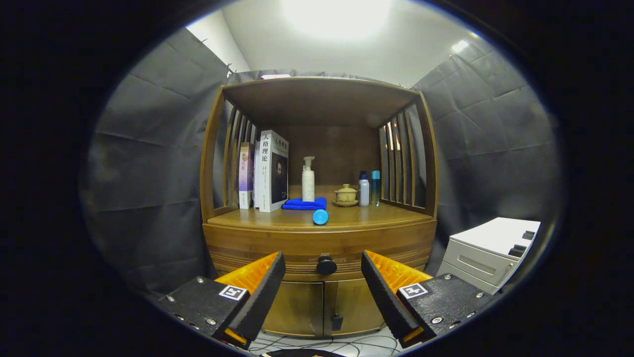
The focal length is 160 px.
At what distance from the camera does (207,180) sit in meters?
0.30

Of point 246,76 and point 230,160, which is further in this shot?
point 246,76

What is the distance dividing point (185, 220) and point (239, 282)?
94.1cm

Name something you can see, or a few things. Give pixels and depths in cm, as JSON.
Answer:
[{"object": "folded blue cloth", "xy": [303, 205], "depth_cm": 50.6}, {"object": "white pump bottle", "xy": [308, 179], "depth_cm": 56.1}, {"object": "countertop", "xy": [346, 218], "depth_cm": 38.5}, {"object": "small lidded cup", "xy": [345, 195], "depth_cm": 55.4}, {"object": "dark round knob", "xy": [326, 264], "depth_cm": 25.0}, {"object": "shelf roof stand books", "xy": [270, 171], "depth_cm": 45.1}]

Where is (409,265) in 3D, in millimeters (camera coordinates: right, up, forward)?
(209, -217, 298)

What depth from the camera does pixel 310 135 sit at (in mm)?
677

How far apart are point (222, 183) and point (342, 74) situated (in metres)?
1.62

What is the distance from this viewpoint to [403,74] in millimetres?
1241

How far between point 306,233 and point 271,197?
0.21 m

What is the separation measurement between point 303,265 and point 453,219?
113.5 cm

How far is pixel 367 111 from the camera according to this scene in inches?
19.95

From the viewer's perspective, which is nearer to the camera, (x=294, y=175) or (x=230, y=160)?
(x=230, y=160)

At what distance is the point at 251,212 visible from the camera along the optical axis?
42.8 cm

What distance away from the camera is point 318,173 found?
68.4cm

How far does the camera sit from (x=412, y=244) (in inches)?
11.89

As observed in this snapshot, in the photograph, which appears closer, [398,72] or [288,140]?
[288,140]

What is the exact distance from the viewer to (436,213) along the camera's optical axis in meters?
0.31

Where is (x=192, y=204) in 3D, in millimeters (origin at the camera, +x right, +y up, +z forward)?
(-752, -127, 727)
